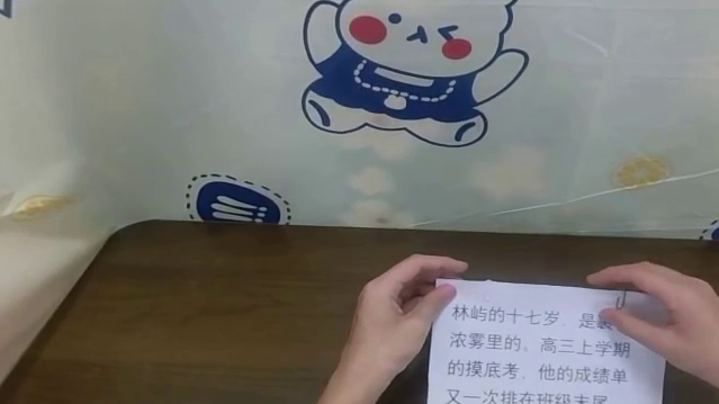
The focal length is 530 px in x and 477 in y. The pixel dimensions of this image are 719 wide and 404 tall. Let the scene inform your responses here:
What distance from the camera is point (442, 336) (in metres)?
0.461

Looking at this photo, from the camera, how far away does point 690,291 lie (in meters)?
0.353

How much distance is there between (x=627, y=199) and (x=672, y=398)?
0.781 ft

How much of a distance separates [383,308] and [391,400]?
0.586 feet

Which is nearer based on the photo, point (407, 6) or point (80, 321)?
point (407, 6)

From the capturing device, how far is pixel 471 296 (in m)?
0.462

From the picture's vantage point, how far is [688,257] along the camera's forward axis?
0.613 meters

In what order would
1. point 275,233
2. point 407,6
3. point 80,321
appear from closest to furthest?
point 407,6 → point 80,321 → point 275,233

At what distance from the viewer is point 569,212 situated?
59.4cm

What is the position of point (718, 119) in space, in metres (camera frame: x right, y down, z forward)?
(0.332, -0.087, 0.439)

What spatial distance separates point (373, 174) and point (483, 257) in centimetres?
19.1

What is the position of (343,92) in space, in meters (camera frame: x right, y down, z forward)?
(-0.014, -0.109, 0.495)

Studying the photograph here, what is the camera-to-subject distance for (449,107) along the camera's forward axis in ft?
1.597

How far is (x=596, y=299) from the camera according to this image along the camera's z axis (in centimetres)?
44.1

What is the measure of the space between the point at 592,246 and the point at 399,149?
11.95 inches

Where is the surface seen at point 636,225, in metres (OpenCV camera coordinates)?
(0.337, 0.032, 0.597)

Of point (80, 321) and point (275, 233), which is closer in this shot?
point (80, 321)

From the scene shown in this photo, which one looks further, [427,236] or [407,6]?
[427,236]

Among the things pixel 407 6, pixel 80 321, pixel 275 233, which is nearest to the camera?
pixel 407 6

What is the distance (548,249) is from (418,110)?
0.966ft

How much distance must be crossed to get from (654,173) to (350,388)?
38.2 centimetres

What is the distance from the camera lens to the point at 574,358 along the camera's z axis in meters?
0.441

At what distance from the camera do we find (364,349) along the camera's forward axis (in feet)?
1.328
